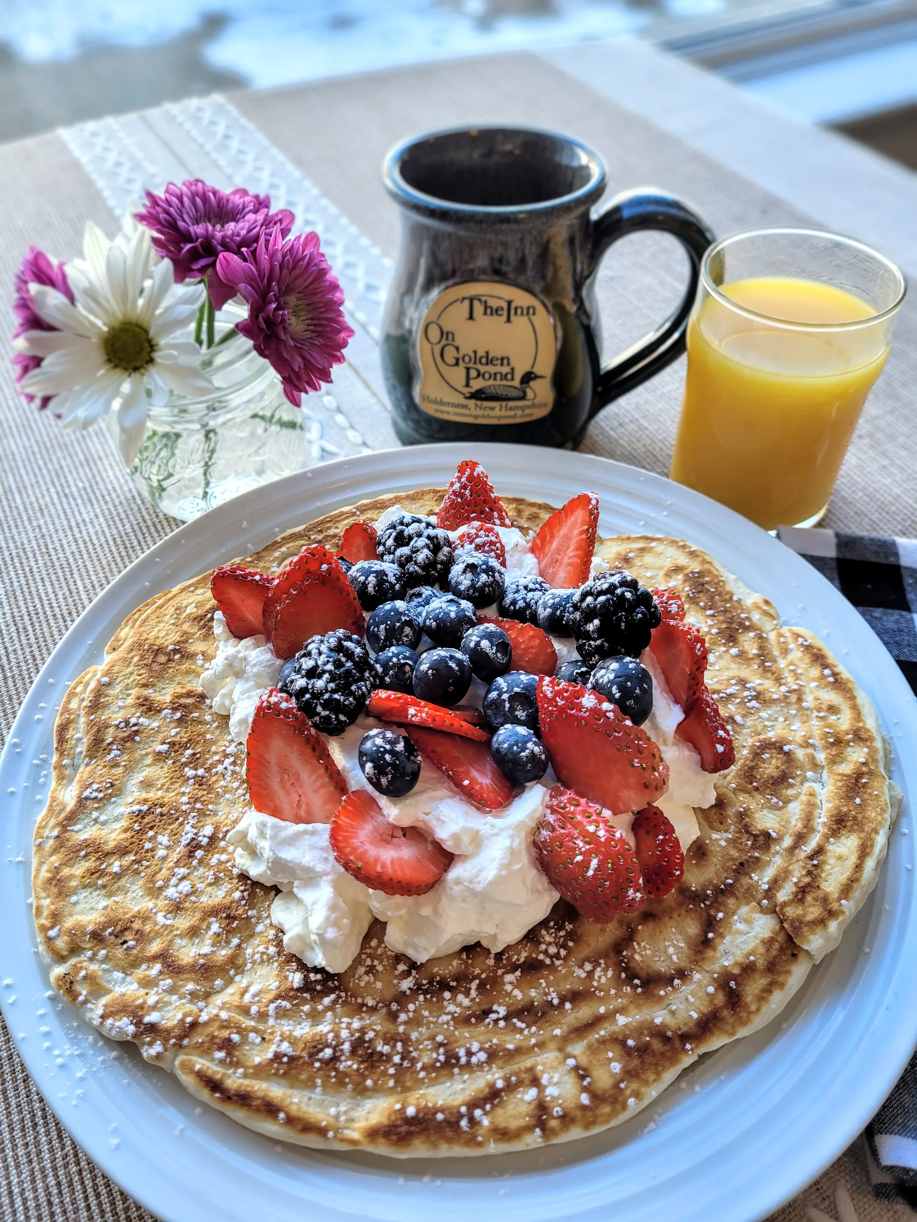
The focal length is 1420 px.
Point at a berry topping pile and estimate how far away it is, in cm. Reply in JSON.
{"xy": [504, 666], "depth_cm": 38.4}
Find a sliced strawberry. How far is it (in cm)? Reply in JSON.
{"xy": [598, 748], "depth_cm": 36.0}
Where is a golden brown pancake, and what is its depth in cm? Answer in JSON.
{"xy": [473, 1002], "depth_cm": 35.7}
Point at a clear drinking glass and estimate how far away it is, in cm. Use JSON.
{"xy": [780, 368], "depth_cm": 46.2}
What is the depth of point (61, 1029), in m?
0.349
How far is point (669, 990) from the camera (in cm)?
35.7
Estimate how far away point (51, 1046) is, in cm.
34.6
